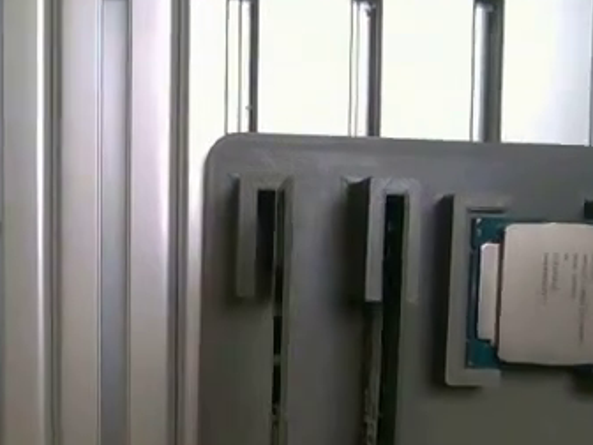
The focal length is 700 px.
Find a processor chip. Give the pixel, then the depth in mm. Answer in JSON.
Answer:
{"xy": [558, 295], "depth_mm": 212}

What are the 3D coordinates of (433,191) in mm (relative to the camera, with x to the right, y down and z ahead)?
(42, -9, 223)

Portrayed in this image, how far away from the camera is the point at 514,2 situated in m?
0.241

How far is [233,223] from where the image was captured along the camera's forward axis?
21.7 centimetres

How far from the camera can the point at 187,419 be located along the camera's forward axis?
21.7cm

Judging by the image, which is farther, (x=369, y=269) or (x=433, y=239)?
(x=433, y=239)

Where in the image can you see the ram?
[276,377]

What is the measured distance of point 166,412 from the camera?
216 millimetres

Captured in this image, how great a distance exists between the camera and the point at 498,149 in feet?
0.749

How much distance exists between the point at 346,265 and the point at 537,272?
0.181ft

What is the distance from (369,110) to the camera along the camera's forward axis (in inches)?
9.21

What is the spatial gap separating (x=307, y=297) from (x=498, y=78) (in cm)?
9.5

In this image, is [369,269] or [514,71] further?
[514,71]

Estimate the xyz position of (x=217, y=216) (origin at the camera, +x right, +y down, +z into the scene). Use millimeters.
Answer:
(-25, -2, 217)

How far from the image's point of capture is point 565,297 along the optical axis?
212 millimetres

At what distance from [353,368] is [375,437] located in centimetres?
2.2

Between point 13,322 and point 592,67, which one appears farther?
point 592,67

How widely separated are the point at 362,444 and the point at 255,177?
0.089 meters

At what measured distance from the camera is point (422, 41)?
0.236 meters
